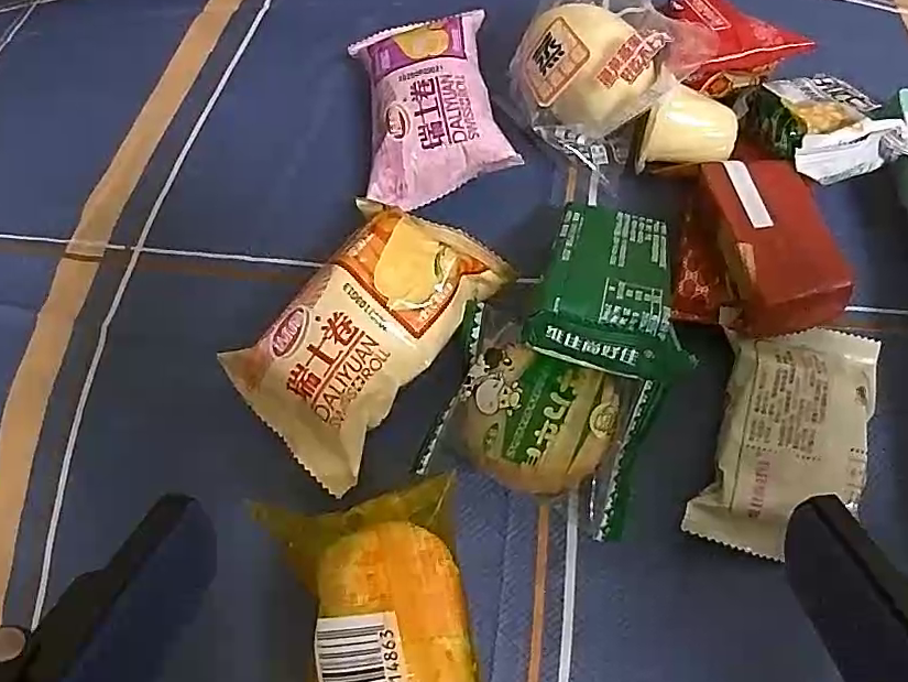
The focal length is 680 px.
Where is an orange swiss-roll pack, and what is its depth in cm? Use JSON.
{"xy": [362, 349], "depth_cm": 21.5}
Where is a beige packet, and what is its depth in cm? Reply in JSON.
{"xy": [797, 437], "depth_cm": 20.2}
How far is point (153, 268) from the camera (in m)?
0.271
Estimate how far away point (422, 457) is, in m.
0.219
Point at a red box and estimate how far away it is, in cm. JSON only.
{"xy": [769, 245], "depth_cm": 21.8}
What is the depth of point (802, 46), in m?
0.259
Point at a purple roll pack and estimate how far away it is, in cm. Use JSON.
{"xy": [434, 112], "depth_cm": 26.0}
